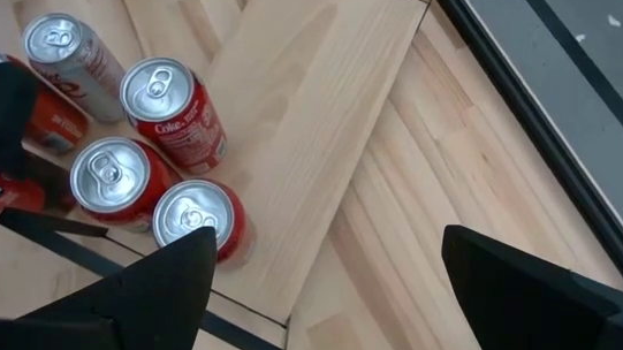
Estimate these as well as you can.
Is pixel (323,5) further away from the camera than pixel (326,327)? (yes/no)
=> yes
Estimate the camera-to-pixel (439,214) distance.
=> ~0.432 metres
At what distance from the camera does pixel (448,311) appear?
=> ~0.402 metres
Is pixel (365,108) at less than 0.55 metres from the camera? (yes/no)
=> yes
